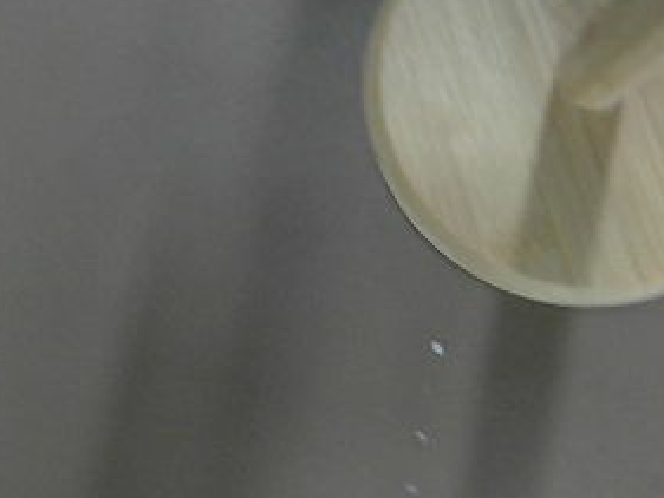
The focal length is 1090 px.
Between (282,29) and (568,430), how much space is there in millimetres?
166

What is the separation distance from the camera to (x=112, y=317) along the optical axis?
0.365 m

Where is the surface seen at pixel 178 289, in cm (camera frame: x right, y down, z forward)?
(-5.2, 1.3, 36.6)

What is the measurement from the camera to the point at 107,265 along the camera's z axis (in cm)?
36.7

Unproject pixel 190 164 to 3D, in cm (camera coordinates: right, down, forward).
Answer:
(-4.8, -2.9, 37.1)

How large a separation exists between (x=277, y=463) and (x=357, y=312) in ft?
0.183

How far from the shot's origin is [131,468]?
1.181ft

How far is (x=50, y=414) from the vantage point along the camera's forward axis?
14.22 inches

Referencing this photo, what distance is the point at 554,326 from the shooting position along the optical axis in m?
0.368

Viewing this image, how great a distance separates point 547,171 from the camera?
365 millimetres

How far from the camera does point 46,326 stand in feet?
1.194

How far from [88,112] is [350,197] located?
0.095 metres

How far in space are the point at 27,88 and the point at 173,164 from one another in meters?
0.057

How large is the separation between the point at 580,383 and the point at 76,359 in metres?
0.167

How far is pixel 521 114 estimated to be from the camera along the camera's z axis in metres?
0.367

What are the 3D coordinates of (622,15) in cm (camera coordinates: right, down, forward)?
(8.5, -6.9, 31.9)

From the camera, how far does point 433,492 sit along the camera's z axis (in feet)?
1.185

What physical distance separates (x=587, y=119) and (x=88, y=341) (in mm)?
182
